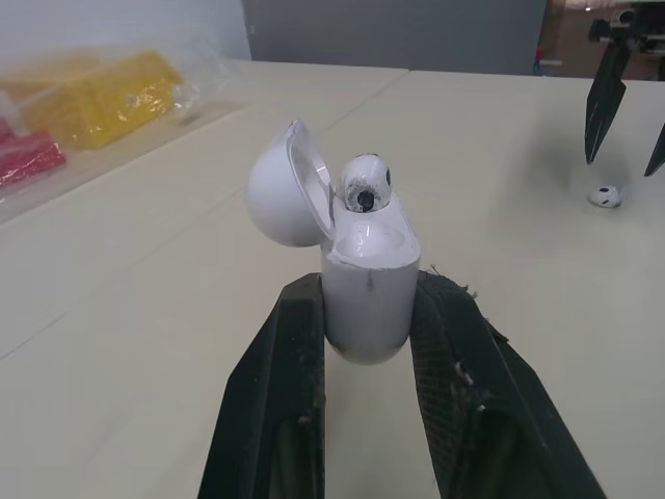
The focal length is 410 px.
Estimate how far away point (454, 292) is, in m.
0.080
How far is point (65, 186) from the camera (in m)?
0.389
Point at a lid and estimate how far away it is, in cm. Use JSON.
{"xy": [289, 191], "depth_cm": 7.5}
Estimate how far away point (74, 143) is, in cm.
46.4
